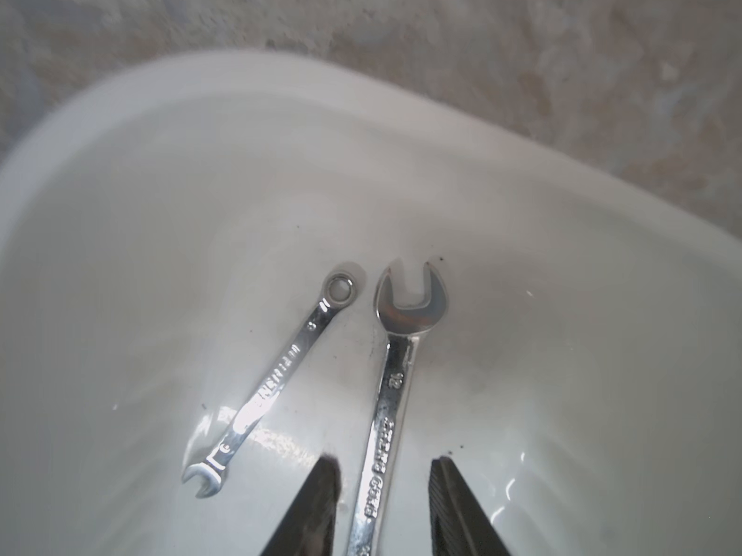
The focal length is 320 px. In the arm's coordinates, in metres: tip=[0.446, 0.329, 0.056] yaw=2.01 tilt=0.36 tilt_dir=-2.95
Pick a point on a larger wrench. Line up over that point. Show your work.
Larger wrench: at (407, 324)
Spot straight below the gripper: (381, 412)
Gap right in the image ~ 0.009 m
Gap up in the image ~ 0.033 m
Image right, in the arm's axes = (cos(yaw), sin(yaw)) = (cos(2.01), sin(2.01)) = (-0.425, 0.905)
Image up, in the arm's axes = (-sin(yaw), cos(yaw)) = (-0.905, -0.425)
Move = gap right * image right + gap up * image up = 0.009 * (-0.425, 0.905) + 0.033 * (-0.905, -0.425) = (-0.034, -0.006) m
New position = tip + move = (0.446, 0.329) + (-0.034, -0.006) = (0.412, 0.323) m
Length of the move = sqrt((-0.034)**2 + (-0.006)**2) = 0.035 m
Lined up already (within 0.02 m)? 0.035 >= 0.02, so no
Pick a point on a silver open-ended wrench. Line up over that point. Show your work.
Silver open-ended wrench: at (210, 469)
Spot straight below the gripper: (381, 412)
Gap right in the image ~ -0.065 m
Gap up in the image ~ -0.018 m
Image right, in the arm's axes = (cos(yaw), sin(yaw)) = (cos(2.01), sin(2.01)) = (-0.425, 0.905)
Image up, in the arm's axes = (-sin(yaw), cos(yaw)) = (-0.905, -0.425)
Move = gap right * image right + gap up * image up = -0.065 * (-0.425, 0.905) + (-0.018) * (-0.905, -0.425) = (0.044, -0.051) m
New position = tip + move = (0.446, 0.329) + (0.044, -0.051) = (0.490, 0.278) m
Length of the move = sqrt(0.044**2 + (-0.051)**2) = 0.067 m
Lined up already (within 0.02 m)? 0.067 >= 0.02, so no
